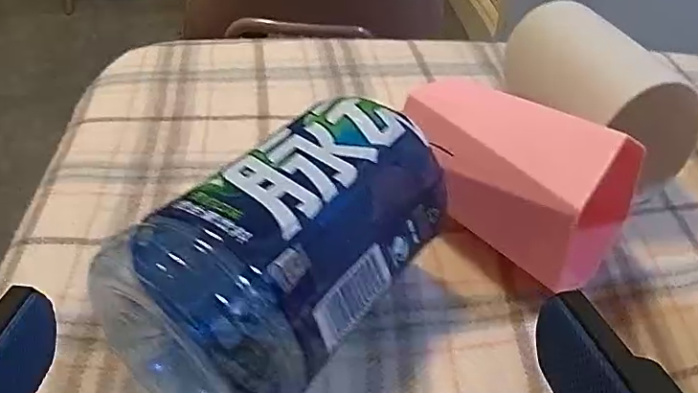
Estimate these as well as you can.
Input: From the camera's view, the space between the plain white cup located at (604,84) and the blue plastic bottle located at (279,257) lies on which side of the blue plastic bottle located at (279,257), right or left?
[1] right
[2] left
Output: [1]
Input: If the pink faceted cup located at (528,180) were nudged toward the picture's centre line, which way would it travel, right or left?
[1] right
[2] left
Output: [2]
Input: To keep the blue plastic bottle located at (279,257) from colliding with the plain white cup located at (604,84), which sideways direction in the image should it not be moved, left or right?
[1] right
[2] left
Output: [1]
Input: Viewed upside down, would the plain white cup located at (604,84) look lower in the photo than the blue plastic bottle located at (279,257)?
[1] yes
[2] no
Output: [1]
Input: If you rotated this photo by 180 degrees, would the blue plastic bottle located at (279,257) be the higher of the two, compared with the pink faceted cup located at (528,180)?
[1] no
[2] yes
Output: [2]
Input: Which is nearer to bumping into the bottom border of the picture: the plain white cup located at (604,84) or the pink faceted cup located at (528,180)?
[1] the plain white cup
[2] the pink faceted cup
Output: [2]
